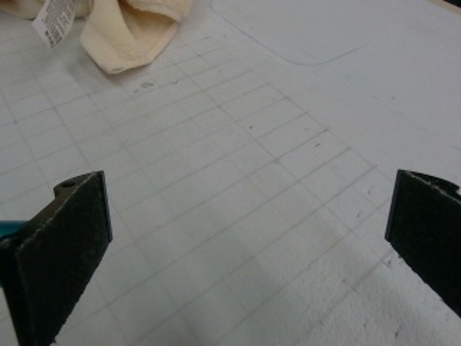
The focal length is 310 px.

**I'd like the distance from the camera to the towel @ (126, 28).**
0.246 m

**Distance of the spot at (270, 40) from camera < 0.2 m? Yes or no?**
No

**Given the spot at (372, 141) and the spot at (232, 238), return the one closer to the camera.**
The spot at (232, 238)

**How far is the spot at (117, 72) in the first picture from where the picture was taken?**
0.228 m

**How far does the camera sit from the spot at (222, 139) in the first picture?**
0.200 m

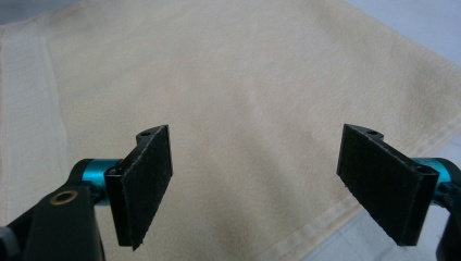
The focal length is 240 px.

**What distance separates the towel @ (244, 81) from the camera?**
0.208 m

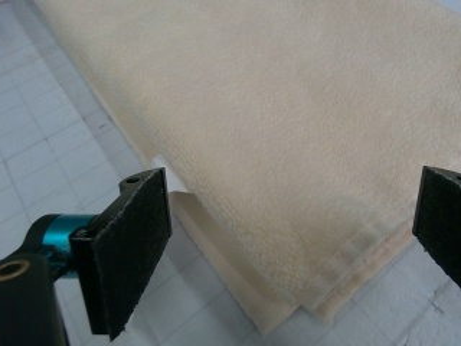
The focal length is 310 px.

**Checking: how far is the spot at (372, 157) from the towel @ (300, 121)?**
0.036 m

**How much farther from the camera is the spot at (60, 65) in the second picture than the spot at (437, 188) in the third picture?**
0.154 m

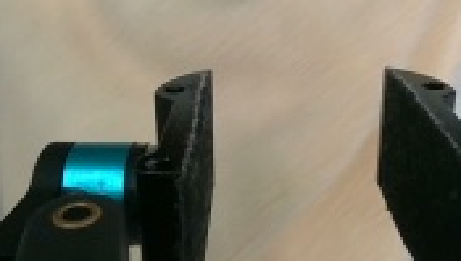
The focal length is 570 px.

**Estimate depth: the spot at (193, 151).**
0.084 m

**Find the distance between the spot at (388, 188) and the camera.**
0.116 m

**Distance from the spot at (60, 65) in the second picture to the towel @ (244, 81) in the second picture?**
0.188 m

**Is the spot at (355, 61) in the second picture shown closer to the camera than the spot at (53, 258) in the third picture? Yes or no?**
No

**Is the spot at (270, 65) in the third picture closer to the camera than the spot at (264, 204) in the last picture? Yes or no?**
Yes

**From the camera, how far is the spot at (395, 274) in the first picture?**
0.157 m

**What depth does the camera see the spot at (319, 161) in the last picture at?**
0.219 m

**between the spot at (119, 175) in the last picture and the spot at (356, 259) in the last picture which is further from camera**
The spot at (356, 259) in the last picture

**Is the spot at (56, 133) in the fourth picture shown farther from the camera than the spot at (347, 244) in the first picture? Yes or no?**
Yes

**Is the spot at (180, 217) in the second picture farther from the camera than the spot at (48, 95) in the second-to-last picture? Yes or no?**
No

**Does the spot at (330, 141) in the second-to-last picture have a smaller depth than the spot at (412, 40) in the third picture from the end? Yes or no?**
Yes

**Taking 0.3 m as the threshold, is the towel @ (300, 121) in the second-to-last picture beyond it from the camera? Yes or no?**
No

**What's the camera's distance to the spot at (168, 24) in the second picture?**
0.266 m

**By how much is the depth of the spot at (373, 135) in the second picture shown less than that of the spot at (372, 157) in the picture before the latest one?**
0.045 m

